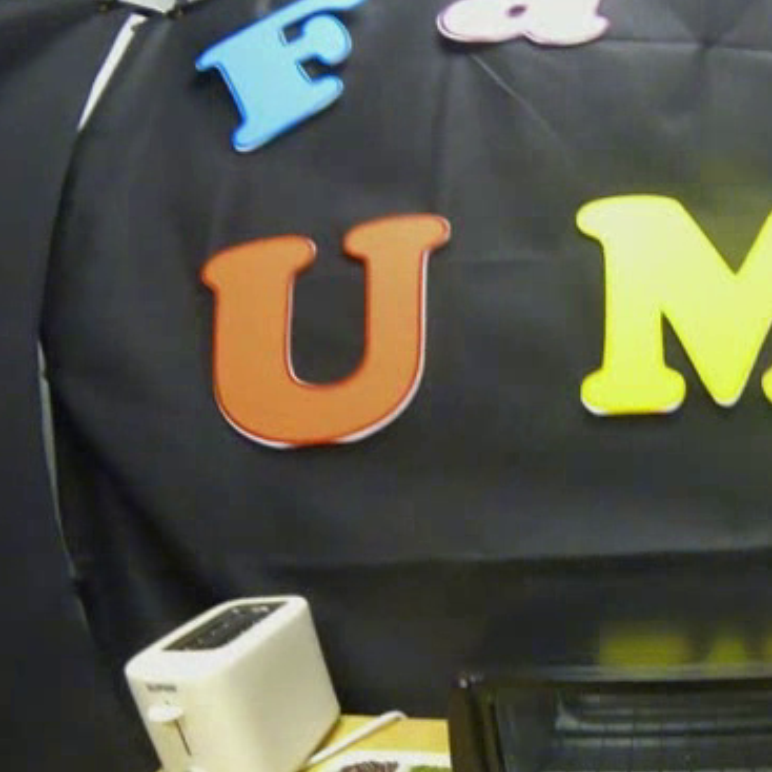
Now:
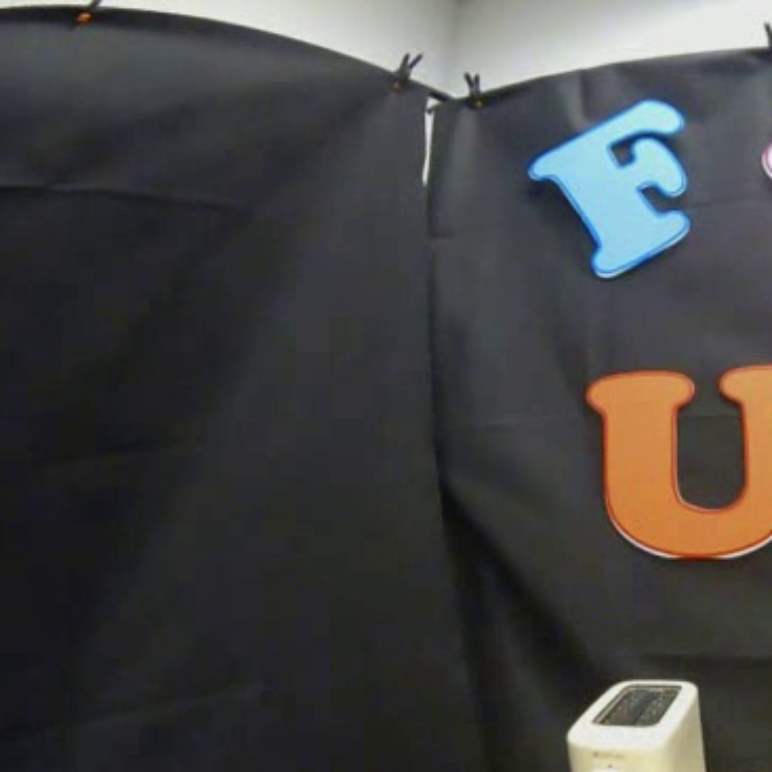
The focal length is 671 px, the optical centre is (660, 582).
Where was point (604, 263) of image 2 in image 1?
[245, 137]
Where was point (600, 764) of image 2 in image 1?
[156, 701]
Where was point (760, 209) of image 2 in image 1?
[425, 65]
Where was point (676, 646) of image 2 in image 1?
[299, 555]
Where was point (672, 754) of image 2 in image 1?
[245, 684]
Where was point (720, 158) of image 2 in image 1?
[395, 24]
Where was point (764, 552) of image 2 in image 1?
[392, 431]
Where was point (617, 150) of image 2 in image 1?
[288, 30]
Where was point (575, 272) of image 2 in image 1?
[216, 150]
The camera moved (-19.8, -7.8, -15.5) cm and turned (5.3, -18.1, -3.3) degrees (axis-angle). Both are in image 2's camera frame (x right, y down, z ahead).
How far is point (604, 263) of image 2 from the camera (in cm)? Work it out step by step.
In image 1: (245, 137)
Lens distortion: too large to triangulate
Depth by eye: about 86.8 cm
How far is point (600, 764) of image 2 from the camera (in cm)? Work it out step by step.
In image 1: (156, 701)
Lens distortion: too large to triangulate
Depth by eye: about 67.4 cm
